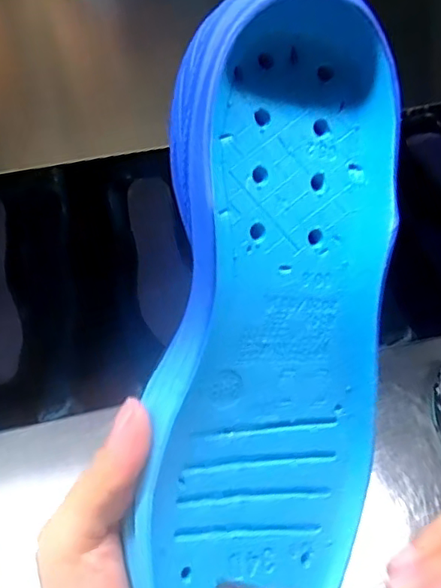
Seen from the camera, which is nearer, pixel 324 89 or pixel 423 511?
pixel 324 89

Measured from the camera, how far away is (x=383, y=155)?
20.3 cm

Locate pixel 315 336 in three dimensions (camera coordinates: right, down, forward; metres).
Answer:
(0.036, 0.016, 0.216)

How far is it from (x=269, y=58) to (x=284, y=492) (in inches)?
6.17

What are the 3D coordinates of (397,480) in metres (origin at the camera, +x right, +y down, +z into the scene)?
(0.165, 0.174, 0.534)

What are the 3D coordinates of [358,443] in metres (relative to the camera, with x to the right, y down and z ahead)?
(0.054, 0.058, 0.225)

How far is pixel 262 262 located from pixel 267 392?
0.159 ft

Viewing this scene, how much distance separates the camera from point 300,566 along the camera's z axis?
217mm

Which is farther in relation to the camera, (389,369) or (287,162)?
(389,369)

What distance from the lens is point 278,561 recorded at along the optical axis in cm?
21.5

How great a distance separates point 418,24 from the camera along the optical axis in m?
0.664

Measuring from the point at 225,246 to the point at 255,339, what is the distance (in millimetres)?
36

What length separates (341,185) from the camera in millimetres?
210

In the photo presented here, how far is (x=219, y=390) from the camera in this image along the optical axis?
0.677 feet

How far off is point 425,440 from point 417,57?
17.55 inches

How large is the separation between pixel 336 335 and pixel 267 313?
0.030 meters

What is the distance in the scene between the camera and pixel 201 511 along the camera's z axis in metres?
0.205

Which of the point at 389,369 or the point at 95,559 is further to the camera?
the point at 389,369

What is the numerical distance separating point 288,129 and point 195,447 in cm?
11.5

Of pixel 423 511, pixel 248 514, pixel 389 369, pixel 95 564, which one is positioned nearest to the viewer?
pixel 95 564

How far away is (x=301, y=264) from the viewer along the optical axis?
8.27 inches

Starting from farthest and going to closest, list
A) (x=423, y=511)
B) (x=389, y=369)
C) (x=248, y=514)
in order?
(x=389, y=369) → (x=423, y=511) → (x=248, y=514)

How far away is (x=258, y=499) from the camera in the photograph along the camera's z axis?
216 millimetres
